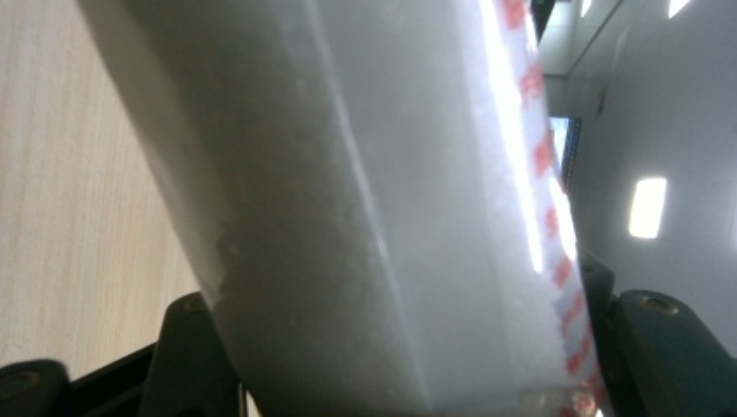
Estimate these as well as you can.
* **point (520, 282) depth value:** 0.2 ft.
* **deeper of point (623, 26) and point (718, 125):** Point (623, 26).
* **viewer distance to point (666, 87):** 6.1 ft.
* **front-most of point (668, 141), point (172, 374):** Point (172, 374).
